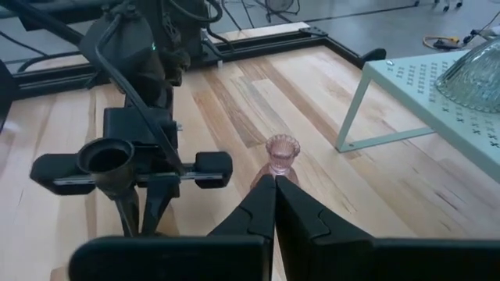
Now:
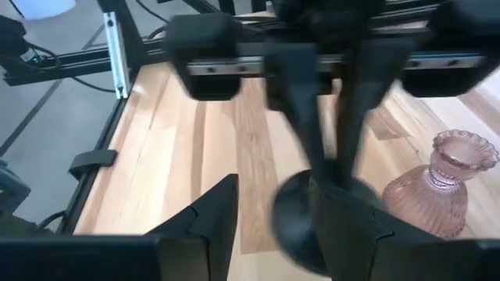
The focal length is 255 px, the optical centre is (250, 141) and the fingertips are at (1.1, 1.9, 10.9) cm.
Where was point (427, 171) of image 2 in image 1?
[270, 166]
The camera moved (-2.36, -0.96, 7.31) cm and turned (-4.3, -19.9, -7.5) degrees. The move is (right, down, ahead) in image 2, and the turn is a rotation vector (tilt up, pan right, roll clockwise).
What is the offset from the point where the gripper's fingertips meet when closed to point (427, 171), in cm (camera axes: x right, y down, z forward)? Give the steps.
Match in image 1: (270, 166)
Lens distortion: small
Without the rotation = (270, 166) rotated by (4.3, 19.9, 7.5) degrees = (362, 157)
Shift in x = 362 - 427 = -65 px
Pixels from centre = 362 - 250 = 112 px
Depth = (focal length * move right - pixels from centre * move ahead) / shift = (255 * (-2.36) - 112 * 7.31) / (-65) = (-601.8 - 818.72) / (-65) = -1420.52 / (-65) = 21.9 cm
Right of the camera ≈ 15.4 cm
Down from the camera ≈ 2.5 cm
Offset = (right, down, depth) - fingertips = (15.4, 2.5, 21.9) - (1.1, 1.9, 10.9) = (14.3, 0.6, 11.0) cm
Between the fingers? no
